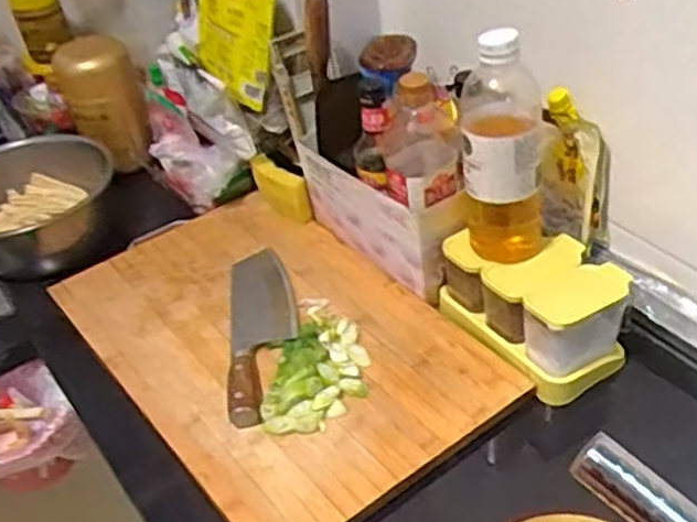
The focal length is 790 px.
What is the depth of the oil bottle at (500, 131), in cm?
82.0
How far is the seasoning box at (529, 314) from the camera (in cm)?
86.8
